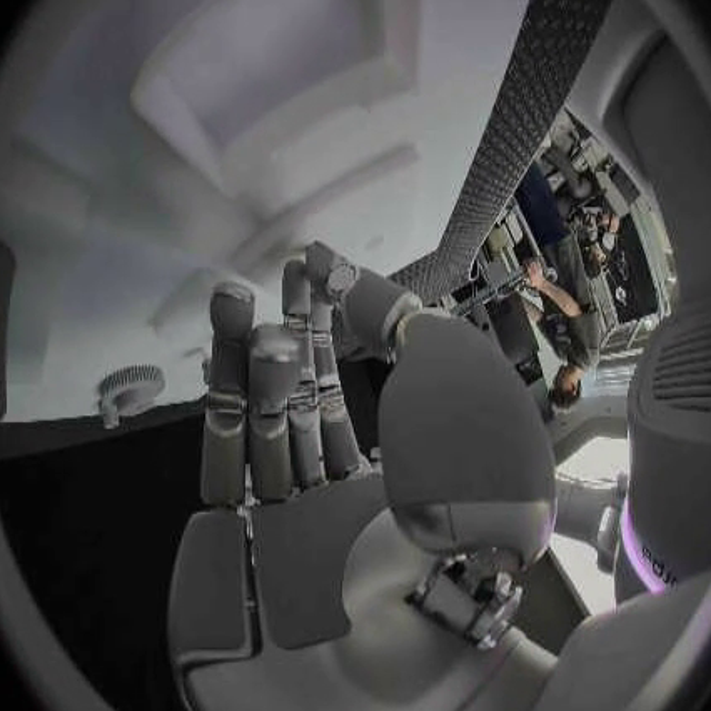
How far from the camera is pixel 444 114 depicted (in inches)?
3.03

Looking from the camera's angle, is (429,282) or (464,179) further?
(429,282)

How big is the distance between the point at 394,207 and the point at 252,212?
0.294 feet

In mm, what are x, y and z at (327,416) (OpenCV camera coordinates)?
(-14, 25, 114)

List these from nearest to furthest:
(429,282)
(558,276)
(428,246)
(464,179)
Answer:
(464,179) → (428,246) → (429,282) → (558,276)

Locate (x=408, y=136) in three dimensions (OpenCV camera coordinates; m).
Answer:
(0.024, -0.083, 0.084)

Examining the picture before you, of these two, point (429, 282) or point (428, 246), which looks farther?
point (429, 282)

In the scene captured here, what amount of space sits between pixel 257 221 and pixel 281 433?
78mm

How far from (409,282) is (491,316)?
1017 mm

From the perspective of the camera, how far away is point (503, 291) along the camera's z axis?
1.09m

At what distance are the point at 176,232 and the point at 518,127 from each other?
8.30 inches

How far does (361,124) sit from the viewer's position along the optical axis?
71 millimetres

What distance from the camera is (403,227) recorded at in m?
0.16

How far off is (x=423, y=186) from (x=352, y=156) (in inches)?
2.47

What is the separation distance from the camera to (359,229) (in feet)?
0.45

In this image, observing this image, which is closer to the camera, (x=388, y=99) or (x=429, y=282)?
(x=388, y=99)

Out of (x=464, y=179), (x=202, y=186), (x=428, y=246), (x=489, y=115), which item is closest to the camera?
(x=202, y=186)

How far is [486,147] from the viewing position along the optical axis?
0.369 feet

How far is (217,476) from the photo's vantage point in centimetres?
7.0

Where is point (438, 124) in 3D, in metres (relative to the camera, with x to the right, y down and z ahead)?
(0.040, -0.091, 0.082)

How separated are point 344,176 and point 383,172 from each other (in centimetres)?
2.2

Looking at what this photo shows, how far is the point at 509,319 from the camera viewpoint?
3.458 feet

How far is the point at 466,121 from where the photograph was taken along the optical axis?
0.08 meters
